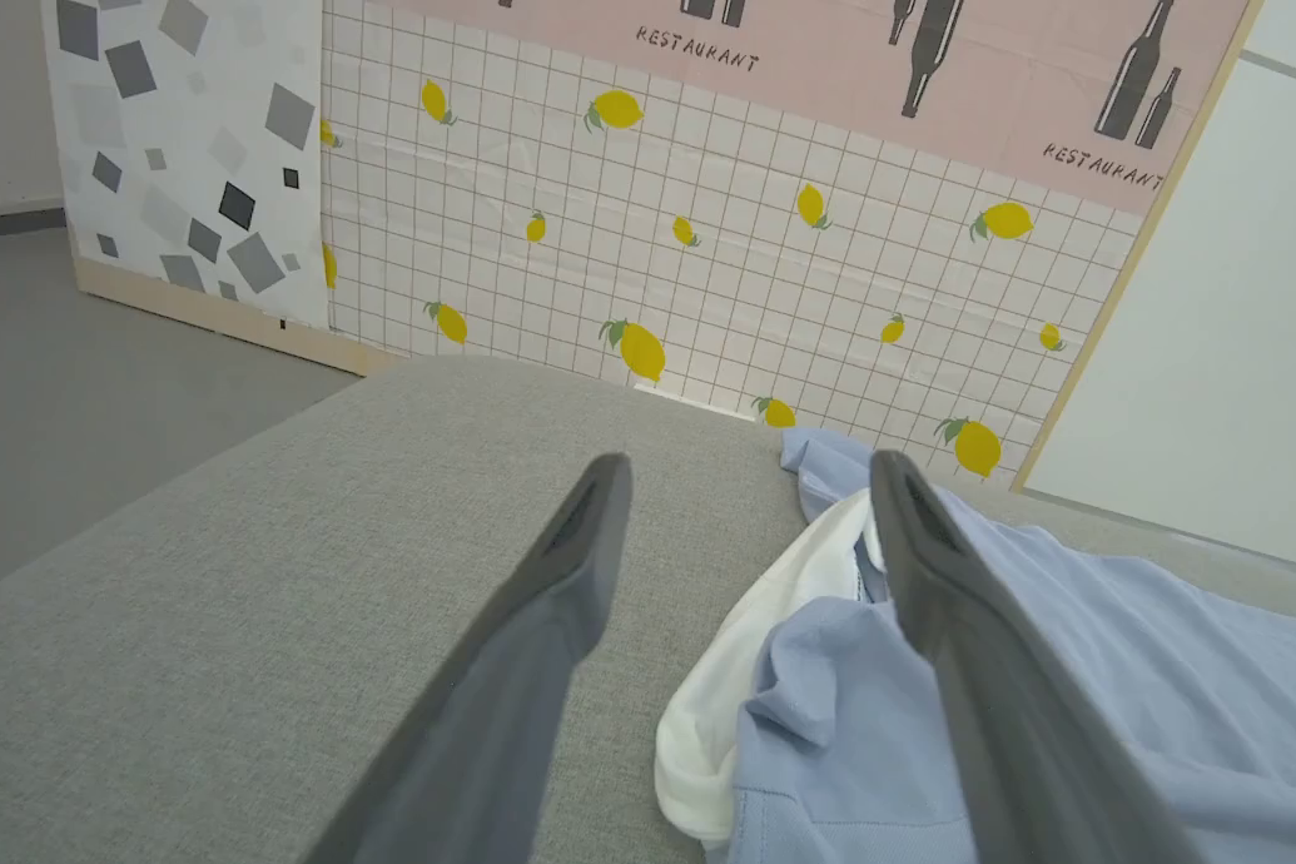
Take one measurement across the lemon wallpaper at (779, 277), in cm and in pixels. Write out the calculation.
Actual span ≈ 126.4 cm
Endpoints: (323, 161), (1076, 353)
Span in the image = √((1076 − 323)² + (353 − 161)²) = 777 px
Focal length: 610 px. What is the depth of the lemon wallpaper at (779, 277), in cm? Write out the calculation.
Distance from the camera = focal length × actual span ÷ span in the image = 610 × 126.4 ÷ 777 = 99.2 cm
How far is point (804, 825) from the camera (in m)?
0.202
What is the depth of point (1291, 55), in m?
0.891
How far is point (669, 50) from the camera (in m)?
0.852
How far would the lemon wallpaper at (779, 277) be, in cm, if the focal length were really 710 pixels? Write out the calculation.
Distance from the camera = focal length × actual span ÷ span in the image = 710 × 126.4 ÷ 777 = 115.5 cm
